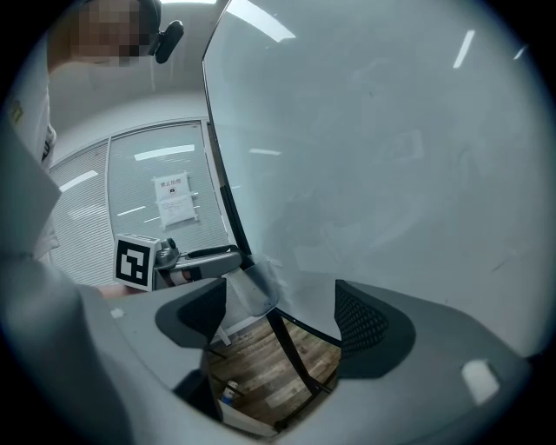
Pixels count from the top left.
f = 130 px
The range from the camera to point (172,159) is 1.029 m.
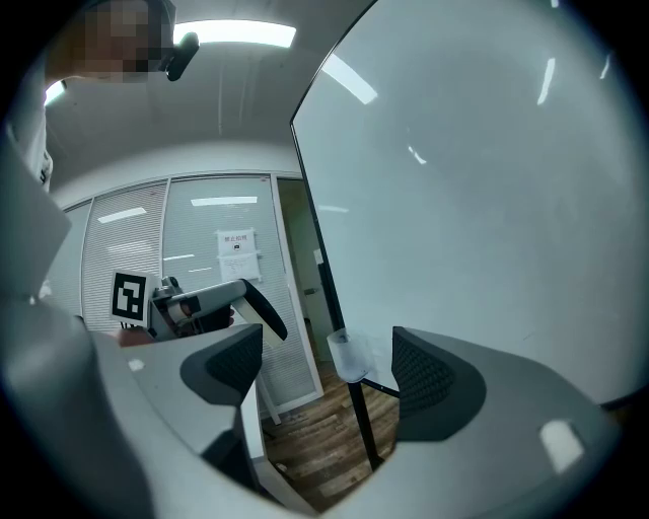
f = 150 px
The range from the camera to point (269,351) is 1.141 m.
